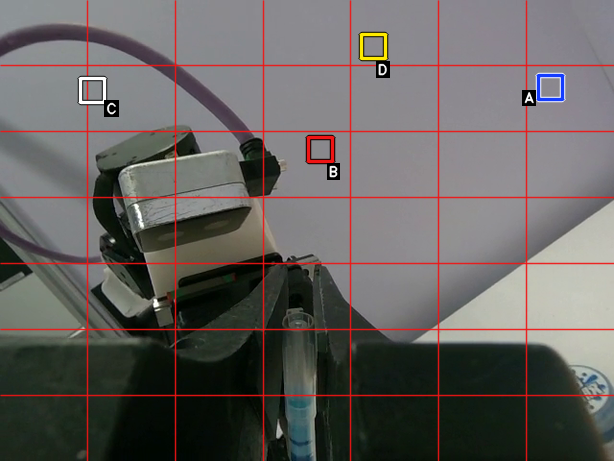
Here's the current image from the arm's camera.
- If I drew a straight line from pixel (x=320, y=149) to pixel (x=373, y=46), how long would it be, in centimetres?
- 20.0cm.
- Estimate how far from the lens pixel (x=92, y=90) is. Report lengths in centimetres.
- 58.4cm.
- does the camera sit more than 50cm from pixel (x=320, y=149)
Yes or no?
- Yes.
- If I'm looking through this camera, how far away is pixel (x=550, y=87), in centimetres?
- 69.8cm.
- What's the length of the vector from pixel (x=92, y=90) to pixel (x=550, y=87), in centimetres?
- 79.9cm.
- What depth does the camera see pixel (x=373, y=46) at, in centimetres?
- 65.0cm.
